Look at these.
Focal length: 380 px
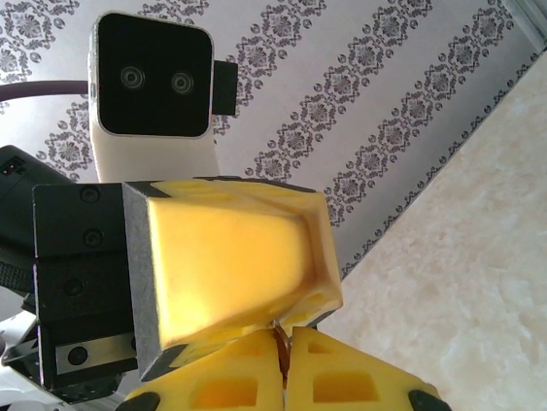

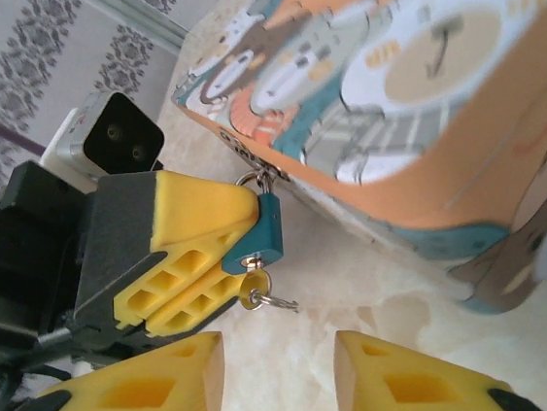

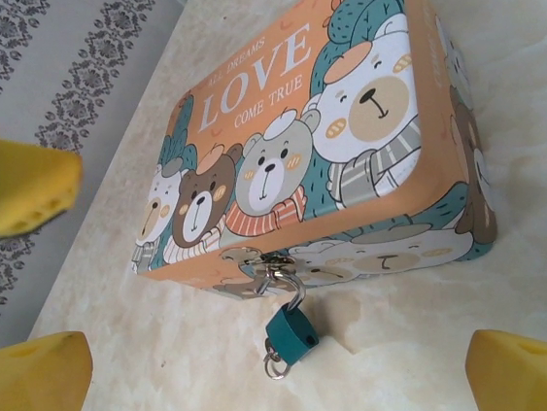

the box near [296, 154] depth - 14.6 centimeters
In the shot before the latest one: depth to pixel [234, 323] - 27.1 centimeters
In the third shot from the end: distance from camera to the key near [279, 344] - 8.2 centimeters
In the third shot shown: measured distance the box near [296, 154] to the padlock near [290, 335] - 9.0 centimeters
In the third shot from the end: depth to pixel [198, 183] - 12.2 centimeters
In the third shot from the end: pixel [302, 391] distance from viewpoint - 6.5 centimeters
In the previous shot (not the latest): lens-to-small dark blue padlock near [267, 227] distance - 13.7 centimeters
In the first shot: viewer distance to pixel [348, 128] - 65.8 centimeters
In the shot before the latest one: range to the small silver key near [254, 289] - 13.6 centimeters
